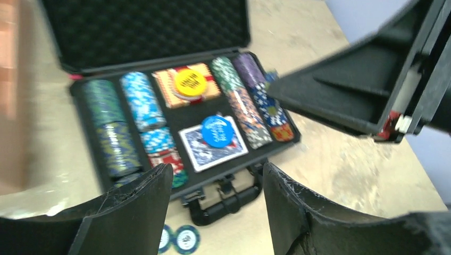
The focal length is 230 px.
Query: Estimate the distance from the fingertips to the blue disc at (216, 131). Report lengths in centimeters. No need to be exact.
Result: 19
